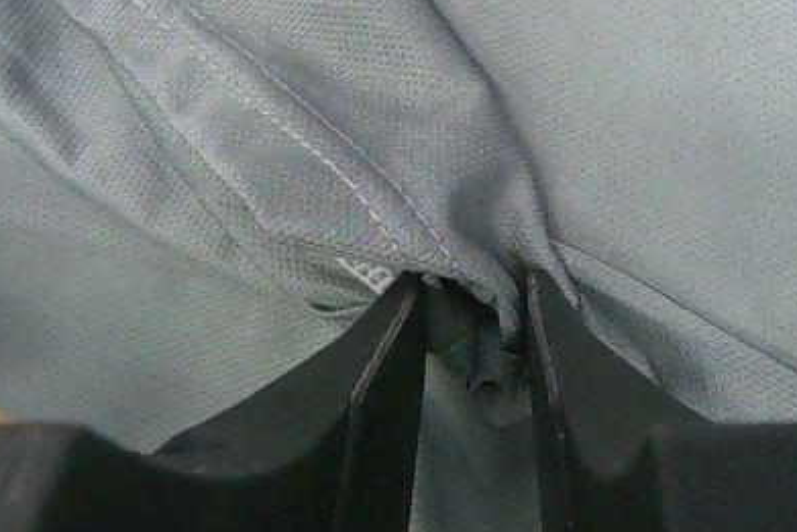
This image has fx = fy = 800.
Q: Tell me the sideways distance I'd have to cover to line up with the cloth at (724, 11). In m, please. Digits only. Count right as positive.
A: +0.047
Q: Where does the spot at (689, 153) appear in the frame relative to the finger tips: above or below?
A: above
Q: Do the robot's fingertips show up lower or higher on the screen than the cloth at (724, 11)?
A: lower
